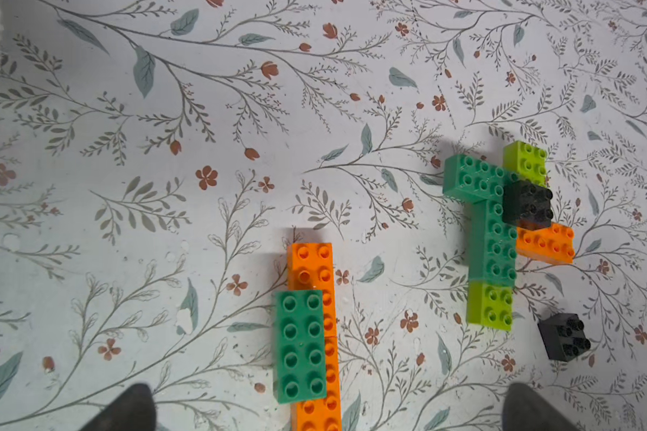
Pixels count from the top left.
Query: Is this statement true or false: the orange strip is not to the right of the black cap brick @ x=527, y=203? Format: JSON
Result: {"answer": "true"}
Query: A person stands in front of the camera, facing it. Which of their hands, right or left, is nearer to the loose black brick @ x=563, y=336? Format: JSON
Result: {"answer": "left"}
Query: If the image were flipped horizontally, which would be further left, the orange strip or the loose black brick @ x=563, y=336? Format: JSON
Result: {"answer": "the loose black brick"}
Query: Turn the image a quarter turn anticlockwise: which of the orange strip or the black cap brick @ x=527, y=203 is then nearer the right-hand edge? Format: JSON
Result: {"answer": "the orange strip"}
